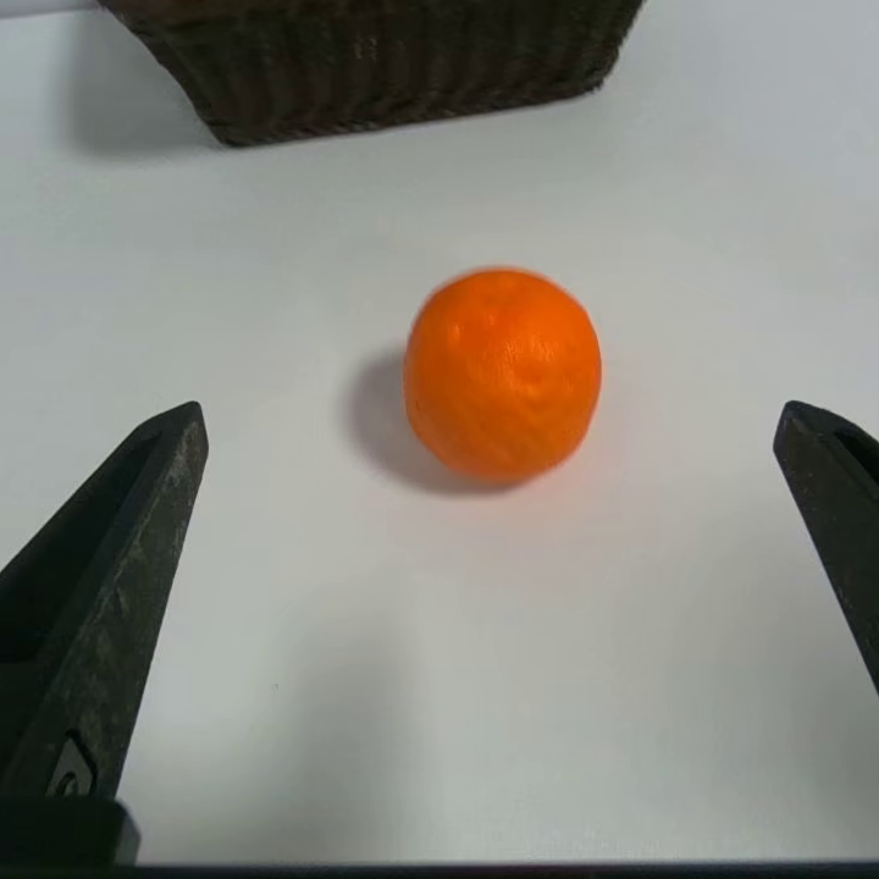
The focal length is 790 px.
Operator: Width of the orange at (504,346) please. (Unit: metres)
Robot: 0.068
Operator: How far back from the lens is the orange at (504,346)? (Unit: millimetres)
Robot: 261
